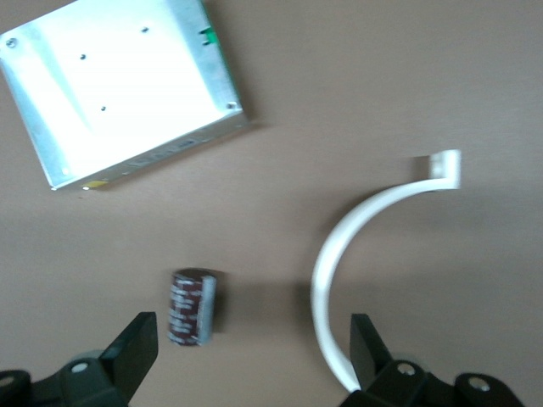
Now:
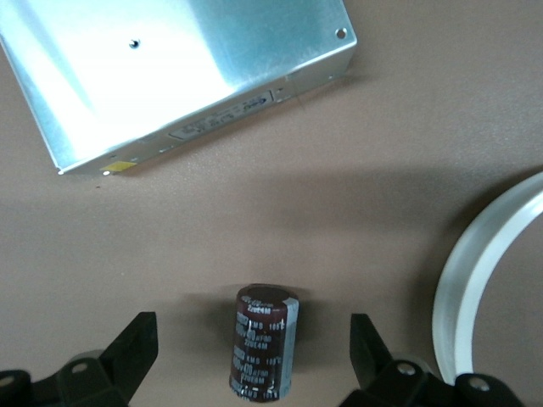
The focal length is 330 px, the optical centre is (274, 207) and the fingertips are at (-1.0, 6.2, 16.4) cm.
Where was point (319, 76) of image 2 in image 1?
[228, 127]
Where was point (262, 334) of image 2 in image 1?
[186, 299]
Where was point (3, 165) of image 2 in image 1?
[12, 182]
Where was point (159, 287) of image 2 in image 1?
[122, 271]
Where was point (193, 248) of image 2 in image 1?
[147, 242]
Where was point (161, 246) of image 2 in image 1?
[124, 240]
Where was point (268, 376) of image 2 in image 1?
[191, 328]
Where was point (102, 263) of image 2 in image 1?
[82, 253]
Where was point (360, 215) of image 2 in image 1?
[260, 220]
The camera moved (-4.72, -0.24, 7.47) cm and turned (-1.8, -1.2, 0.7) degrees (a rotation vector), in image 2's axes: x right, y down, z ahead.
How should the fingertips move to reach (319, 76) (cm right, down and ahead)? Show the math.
In image 1: (228, 127)
Lens distortion: small
Without the rotation = (228, 127) rotated by (1.8, 1.2, -0.7) degrees = (234, 117)
Parallax in x = 234 - 319 = -85 px
Pixels from centre = 234 - 274 = -40 px
Depth = (focal length × move right - pixels from centre × move ahead) / parallax = (330 × (-4.72) - (-40) × 7.47) / (-85) = (-1557.6 - (-298.8)) / (-85) = -1258.8 / (-85) = 14.8 cm
Right of the camera = (x - centre x) × depth / focal length = (319 - 274) × 14.8 / 330 = 2.0 cm
Down from the camera = (y - centre y) × depth / focal length = (76 - 207) × 14.8 / 330 = -5.9 cm
From the fingertips = (right, down, depth) - fingertips = (2.0, -5.9, 14.8) - (-1.0, 6.2, 16.4) = (3.0, -12.1, -1.6) cm
Between the fingers? no
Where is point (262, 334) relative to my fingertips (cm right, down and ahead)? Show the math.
In image 1: (186, 299)
Lens distortion: small
Without the rotation = (186, 299) rotated by (1.8, 1.2, -0.7) degrees = (195, 288)
Parallax in x = 195 - 262 = -67 px
Pixels from centre = 195 - 274 = -79 px
Depth = (focal length × move right - pixels from centre × move ahead) / parallax = (330 × (-4.72) - (-79) × 7.47) / (-67) = (-1557.6 - (-590.13)) / (-67) = -967.47 / (-67) = 14.4 cm
Right of the camera = (x - centre x) × depth / focal length = (262 - 274) × 14.4 / 330 = -0.5 cm
Down from the camera = (y - centre y) × depth / focal length = (334 - 207) × 14.4 / 330 = 5.5 cm
From the fingertips = (right, down, depth) - fingertips = (-0.5, 5.5, 14.4) - (-1.0, 6.2, 16.4) = (0.5, -0.7, -2.0) cm
Between the fingers? yes
